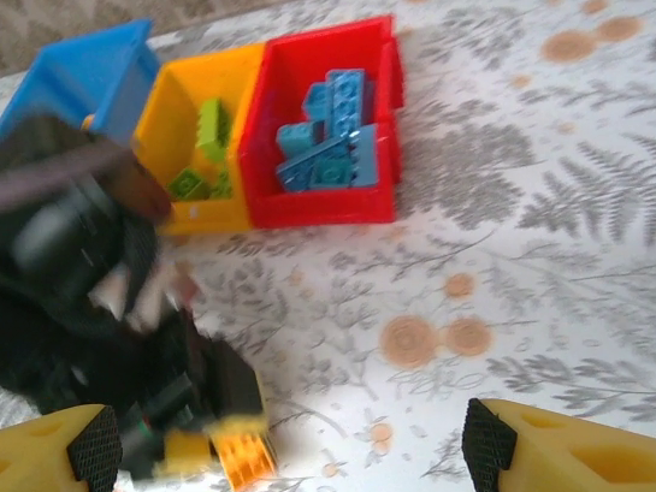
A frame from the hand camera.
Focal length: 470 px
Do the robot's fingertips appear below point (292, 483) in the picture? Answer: No.
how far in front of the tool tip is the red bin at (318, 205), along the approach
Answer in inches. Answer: Projected onto the approach axis, the distance from the fingertips to the red bin at (318, 205) comes to 11.2 in.
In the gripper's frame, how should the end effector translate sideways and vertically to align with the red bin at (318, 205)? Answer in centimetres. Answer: Aligning the claw with the red bin at (318, 205) in the tool frame takes 2.7 cm to the right and 5.8 cm down.
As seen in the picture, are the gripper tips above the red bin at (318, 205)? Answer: No.
